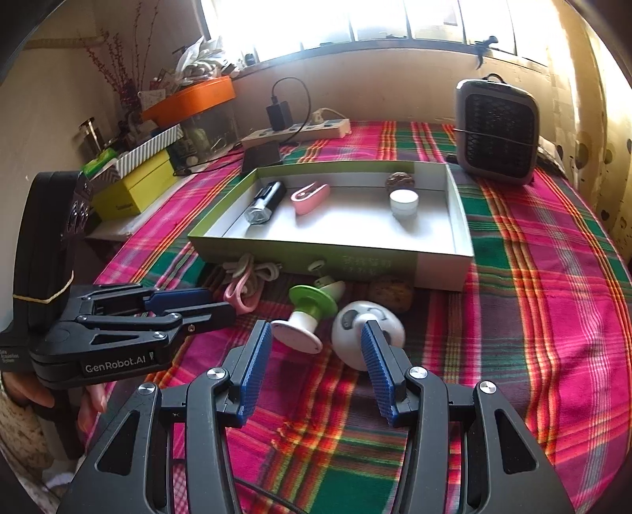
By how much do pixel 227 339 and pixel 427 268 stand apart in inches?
5.85

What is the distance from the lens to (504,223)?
18.7 centimetres

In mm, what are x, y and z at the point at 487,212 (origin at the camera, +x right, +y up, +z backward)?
(183, 56, -206)

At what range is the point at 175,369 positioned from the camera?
0.504 ft

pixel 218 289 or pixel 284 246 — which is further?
pixel 218 289

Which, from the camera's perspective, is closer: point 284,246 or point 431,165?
point 284,246

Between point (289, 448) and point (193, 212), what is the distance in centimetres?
34.0

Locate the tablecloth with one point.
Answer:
(533, 316)

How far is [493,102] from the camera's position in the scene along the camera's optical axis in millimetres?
173

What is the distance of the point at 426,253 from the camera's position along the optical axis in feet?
0.453

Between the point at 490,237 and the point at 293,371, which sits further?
the point at 490,237

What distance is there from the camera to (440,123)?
469 millimetres

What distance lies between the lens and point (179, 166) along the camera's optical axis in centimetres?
56.6

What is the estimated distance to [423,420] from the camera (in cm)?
5.5

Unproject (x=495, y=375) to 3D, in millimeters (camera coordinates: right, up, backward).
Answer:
(109, -66, -105)

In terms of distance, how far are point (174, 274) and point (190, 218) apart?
0.412 ft

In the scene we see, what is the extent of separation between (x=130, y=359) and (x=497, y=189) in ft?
1.222

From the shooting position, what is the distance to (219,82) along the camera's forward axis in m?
0.470
